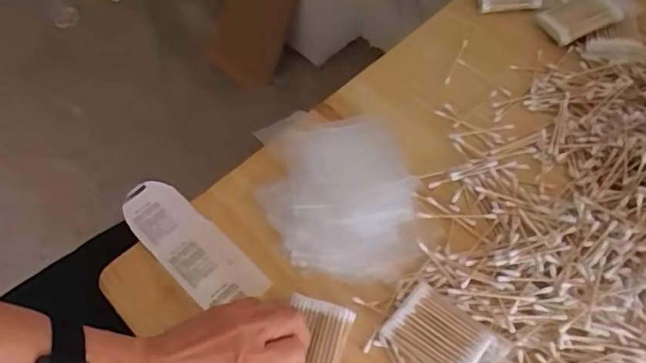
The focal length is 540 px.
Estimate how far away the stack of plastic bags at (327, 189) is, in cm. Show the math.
Opposite edges: (355, 118), (354, 281)
True size ≈ 15.8 cm
Size in the image = √((355 − 354)² + (281 − 118)²) = 163 px
Depth = focal length × true size ÷ size in the image = 540 × 15.8 ÷ 163 = 52.3 cm
